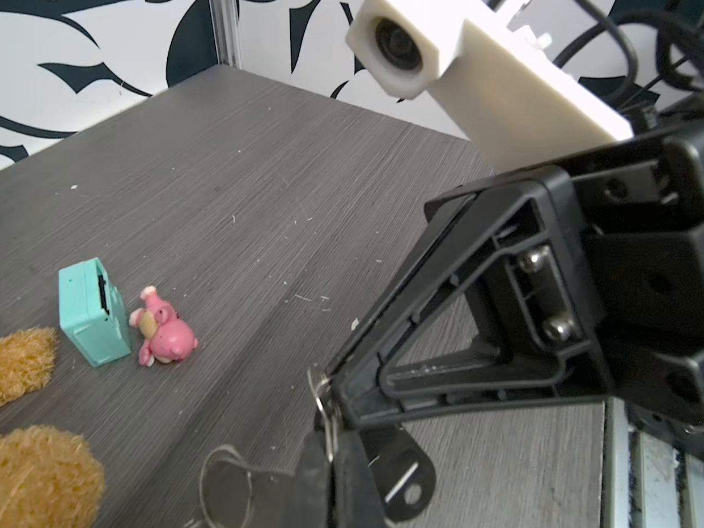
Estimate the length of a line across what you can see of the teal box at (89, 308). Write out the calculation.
Actual size ≈ 7.9 cm
Opposite edges: (75, 264), (107, 362)
Apparent size = √((107 − 75)² + (362 − 264)²) = 103 px
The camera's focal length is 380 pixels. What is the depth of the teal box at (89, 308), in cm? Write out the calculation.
Distance from the camera = focal length × actual size ÷ apparent size = 380 × 7.9 ÷ 103 = 29.1 cm
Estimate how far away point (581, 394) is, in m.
0.117
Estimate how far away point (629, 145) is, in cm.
10.3
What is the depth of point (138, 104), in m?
0.678
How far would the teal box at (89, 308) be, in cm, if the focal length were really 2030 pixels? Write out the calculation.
Distance from the camera = focal length × actual size ÷ apparent size = 2030 × 7.9 ÷ 103 = 155.7 cm
